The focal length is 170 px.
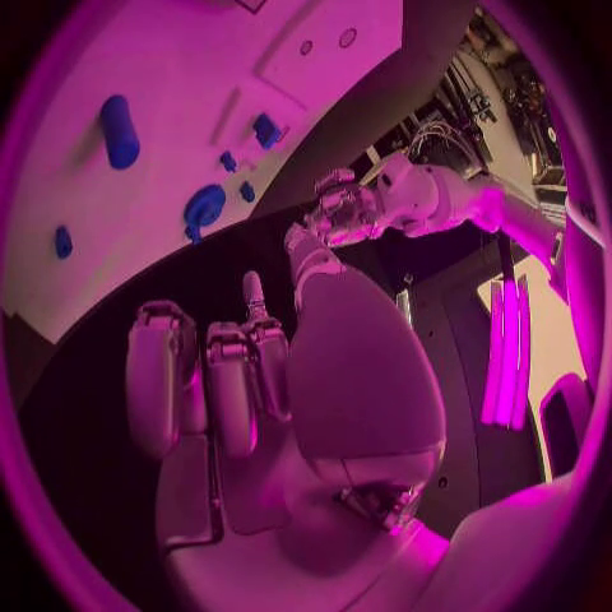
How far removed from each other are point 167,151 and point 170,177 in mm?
30

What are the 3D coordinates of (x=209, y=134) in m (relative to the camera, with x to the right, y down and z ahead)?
(-0.083, -0.124, 0.113)

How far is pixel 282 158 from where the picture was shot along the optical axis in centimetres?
24.8

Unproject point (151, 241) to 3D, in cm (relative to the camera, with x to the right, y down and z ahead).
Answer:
(-18.6, -6.3, 15.8)

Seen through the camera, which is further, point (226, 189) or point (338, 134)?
point (338, 134)

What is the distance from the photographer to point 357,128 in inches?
11.96

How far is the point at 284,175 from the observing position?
12.31 inches

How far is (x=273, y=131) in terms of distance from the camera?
0.434 feet

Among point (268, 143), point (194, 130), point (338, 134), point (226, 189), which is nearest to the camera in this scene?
point (194, 130)

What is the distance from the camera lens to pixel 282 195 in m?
0.41

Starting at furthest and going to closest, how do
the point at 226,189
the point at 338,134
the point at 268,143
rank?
the point at 338,134 > the point at 226,189 > the point at 268,143

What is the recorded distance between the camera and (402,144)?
1.08 meters

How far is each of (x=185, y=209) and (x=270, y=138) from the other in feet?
0.41

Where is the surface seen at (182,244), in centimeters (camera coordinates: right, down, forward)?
(-19.0, -7.8, 23.0)

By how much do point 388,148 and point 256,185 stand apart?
5.076ft

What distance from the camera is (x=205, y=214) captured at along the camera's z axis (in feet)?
0.62

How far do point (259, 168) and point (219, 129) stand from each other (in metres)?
0.12

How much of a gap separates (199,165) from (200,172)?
1.2 centimetres

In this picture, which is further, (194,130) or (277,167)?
(277,167)

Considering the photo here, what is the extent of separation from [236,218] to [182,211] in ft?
0.52

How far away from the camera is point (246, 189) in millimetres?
235

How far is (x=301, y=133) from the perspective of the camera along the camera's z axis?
0.687ft
